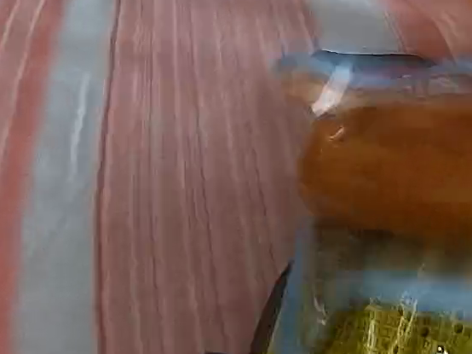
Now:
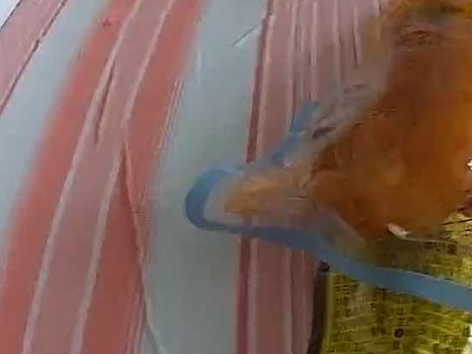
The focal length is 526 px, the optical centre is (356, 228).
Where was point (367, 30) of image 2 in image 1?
out of view
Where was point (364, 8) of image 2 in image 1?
out of view
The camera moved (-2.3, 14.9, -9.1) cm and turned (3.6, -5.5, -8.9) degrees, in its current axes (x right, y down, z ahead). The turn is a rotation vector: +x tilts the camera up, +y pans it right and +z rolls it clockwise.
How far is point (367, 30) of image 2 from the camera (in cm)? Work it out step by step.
In image 1: out of view, so can't triangulate
Estimated depth ≈ 19.8 cm
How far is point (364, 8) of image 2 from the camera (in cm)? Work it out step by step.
In image 1: out of view, so can't triangulate
Estimated depth ≈ 20.8 cm
